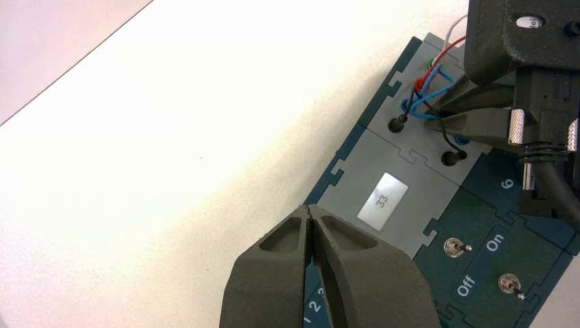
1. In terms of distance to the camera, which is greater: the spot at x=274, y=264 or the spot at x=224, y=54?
the spot at x=224, y=54
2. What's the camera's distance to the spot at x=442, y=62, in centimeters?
27.6 cm
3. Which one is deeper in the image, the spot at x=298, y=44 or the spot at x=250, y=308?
the spot at x=298, y=44
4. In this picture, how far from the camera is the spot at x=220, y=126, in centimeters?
39.1 cm
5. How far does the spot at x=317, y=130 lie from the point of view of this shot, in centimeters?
37.7 cm
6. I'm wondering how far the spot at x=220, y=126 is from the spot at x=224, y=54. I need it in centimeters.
9.9 cm
